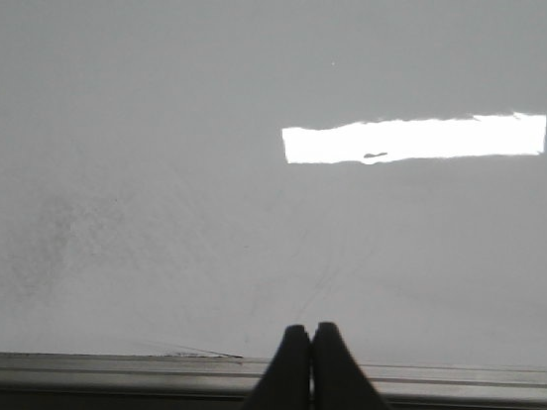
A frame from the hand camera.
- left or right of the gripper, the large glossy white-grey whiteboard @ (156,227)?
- Left.
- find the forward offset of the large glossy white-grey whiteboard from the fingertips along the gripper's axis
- Roughly 20.9 cm.
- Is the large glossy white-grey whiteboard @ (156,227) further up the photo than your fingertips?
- Yes.
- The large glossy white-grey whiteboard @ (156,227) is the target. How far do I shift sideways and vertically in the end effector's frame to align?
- Left: 10.2 cm, down: 4.4 cm.
